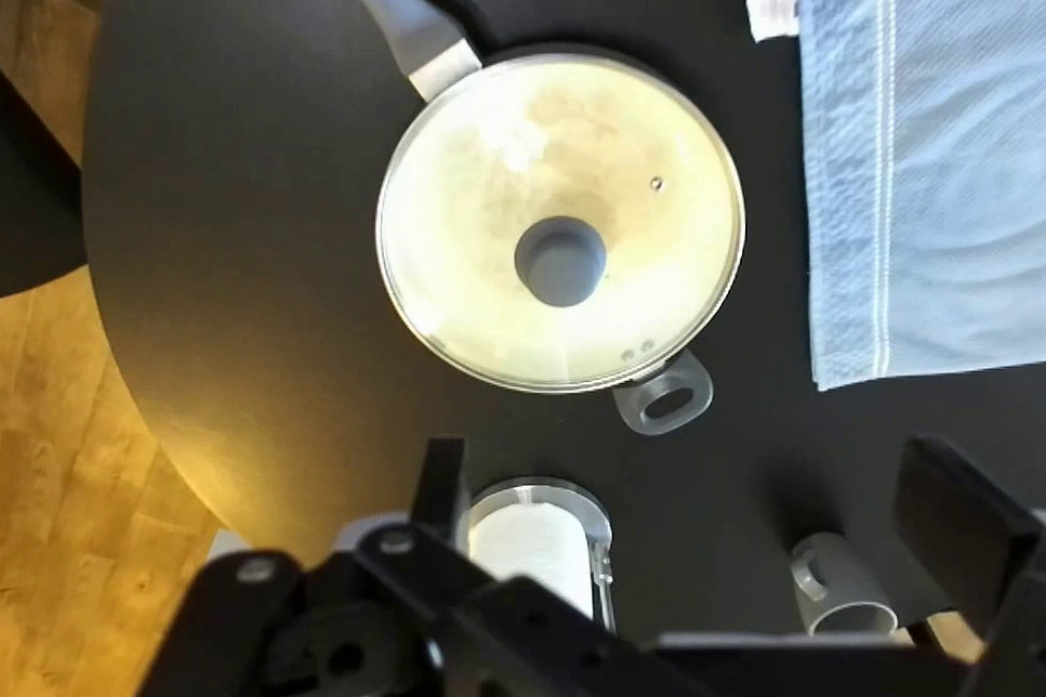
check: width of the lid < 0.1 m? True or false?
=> false
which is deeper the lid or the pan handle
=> the lid
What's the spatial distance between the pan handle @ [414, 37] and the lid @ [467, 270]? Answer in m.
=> approximately 0.184 m
